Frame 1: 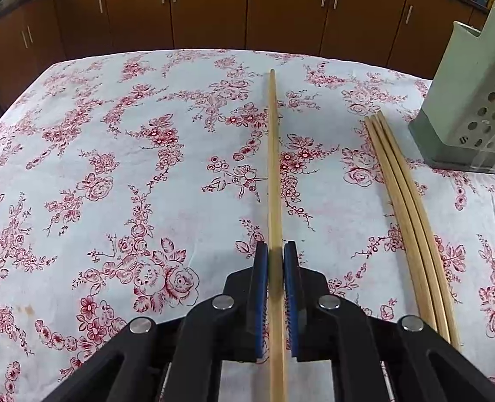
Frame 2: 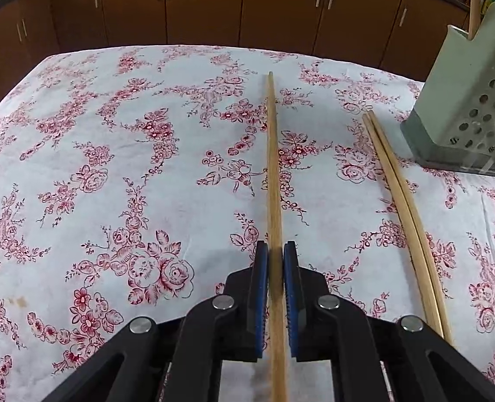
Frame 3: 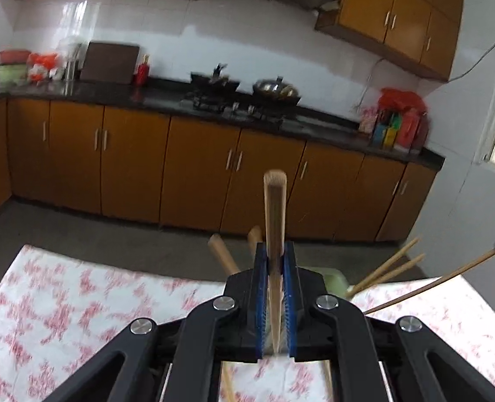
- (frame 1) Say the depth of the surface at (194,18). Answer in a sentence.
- That's 1044 mm.
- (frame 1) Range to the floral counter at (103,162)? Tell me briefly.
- 164 mm or so.
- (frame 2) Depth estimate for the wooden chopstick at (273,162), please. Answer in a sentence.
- It's roughly 160 mm from the lens.
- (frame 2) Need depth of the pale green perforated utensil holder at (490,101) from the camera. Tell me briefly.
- 116 mm, roughly.
